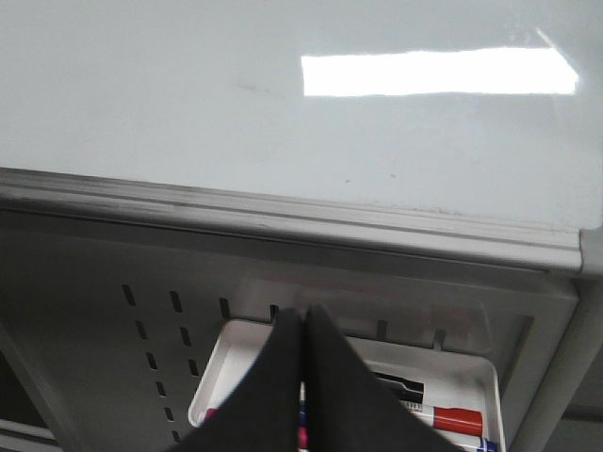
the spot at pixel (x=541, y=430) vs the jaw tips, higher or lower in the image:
lower
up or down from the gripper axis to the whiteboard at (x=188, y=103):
up
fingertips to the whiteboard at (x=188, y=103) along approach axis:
16.7 cm
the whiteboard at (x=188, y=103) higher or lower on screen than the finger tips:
higher
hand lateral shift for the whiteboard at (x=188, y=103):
left: 6.3 cm
